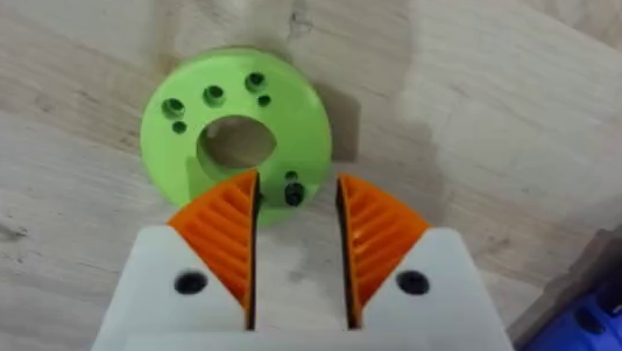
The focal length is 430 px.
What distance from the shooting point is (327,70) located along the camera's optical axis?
0.20m

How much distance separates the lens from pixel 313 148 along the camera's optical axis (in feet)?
0.64

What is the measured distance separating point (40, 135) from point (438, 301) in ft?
0.64

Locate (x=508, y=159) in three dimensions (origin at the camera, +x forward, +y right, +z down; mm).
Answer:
(228, 103, -9)

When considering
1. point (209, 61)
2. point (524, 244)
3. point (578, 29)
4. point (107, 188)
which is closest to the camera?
point (209, 61)

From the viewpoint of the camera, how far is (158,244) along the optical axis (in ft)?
0.42

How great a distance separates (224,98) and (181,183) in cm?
4.9

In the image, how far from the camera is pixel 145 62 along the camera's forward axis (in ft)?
0.62

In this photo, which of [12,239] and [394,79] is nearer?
[394,79]

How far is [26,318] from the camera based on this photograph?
0.26 meters

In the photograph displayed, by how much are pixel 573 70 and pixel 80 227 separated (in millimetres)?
265

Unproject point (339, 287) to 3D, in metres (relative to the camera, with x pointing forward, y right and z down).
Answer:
(0.267, 0.017, 0.070)

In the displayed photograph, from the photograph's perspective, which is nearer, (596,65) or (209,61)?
(209,61)

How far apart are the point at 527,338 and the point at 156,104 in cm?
28.6

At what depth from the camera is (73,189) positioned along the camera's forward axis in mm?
219

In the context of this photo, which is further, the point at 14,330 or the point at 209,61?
the point at 14,330

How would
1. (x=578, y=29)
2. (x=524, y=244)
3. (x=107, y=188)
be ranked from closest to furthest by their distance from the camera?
(x=578, y=29) → (x=107, y=188) → (x=524, y=244)

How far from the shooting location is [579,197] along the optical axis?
24.4cm

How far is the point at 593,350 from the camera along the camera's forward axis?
10.03 inches

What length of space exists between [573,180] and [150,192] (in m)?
0.23

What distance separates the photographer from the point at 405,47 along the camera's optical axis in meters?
0.20

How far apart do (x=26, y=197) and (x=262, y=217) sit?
0.13m

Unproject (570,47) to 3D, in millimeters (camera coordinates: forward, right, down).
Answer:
(200, 118, -59)
